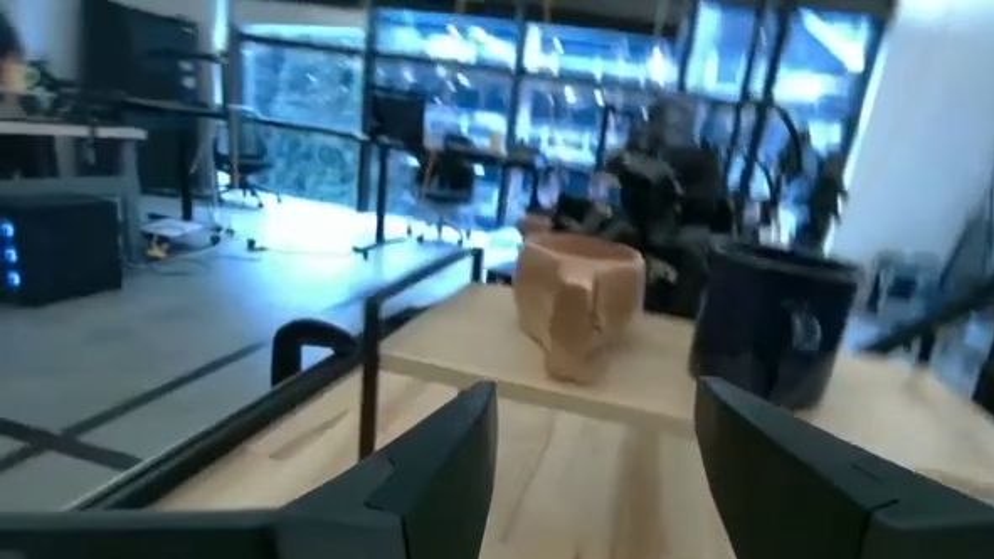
<question>Would light from a torch held at the navy mug @ (x=774, y=320) have to travel right or left across the picture to reach the wooden cup @ (x=576, y=300)?
a. left
b. right</question>
<answer>a</answer>
<question>When the wrist drifts right in the image from above the wooden cup @ (x=576, y=300), is it going away from or toward the navy mug @ (x=774, y=320)?
a. away from
b. toward</question>
<answer>b</answer>
